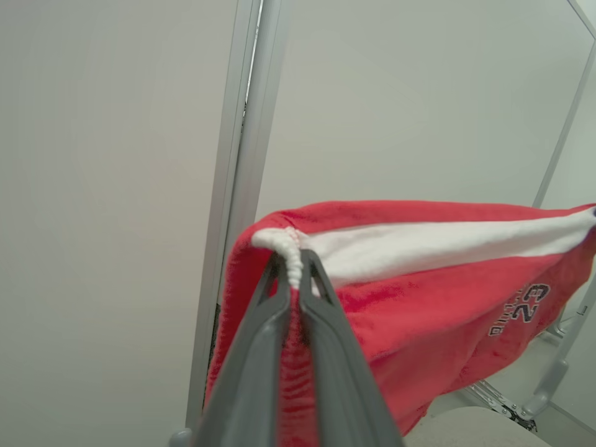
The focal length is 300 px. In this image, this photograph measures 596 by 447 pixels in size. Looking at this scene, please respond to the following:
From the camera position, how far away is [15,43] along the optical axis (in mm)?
274

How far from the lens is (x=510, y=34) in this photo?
1.866 ft

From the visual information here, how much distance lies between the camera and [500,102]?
62.4 cm

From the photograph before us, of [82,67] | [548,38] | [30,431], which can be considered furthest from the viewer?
[548,38]

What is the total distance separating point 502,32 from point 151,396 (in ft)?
2.931

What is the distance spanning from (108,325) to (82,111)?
26.8 centimetres

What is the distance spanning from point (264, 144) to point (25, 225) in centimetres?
30.2

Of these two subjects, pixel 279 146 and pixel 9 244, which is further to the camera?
pixel 279 146

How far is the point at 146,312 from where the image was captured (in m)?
0.427

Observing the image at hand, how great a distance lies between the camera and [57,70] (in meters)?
0.299

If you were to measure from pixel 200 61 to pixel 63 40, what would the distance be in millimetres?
139

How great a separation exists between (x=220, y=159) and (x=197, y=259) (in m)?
0.150

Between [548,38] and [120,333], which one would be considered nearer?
[120,333]

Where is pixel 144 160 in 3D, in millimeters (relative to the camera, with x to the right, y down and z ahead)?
(-186, -76, 372)

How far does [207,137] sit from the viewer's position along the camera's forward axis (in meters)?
0.410

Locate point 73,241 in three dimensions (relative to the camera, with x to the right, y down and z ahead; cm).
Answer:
(-26.1, 2.1, 34.9)

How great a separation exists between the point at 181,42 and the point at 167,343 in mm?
414

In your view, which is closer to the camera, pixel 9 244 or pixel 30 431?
pixel 9 244

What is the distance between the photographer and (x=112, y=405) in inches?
17.07

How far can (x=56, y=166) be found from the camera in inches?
12.64

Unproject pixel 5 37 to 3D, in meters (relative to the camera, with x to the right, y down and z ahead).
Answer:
(-0.267, -0.171, 0.269)

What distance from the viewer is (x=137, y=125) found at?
35.7 cm

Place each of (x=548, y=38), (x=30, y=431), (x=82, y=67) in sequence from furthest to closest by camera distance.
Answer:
1. (x=548, y=38)
2. (x=30, y=431)
3. (x=82, y=67)
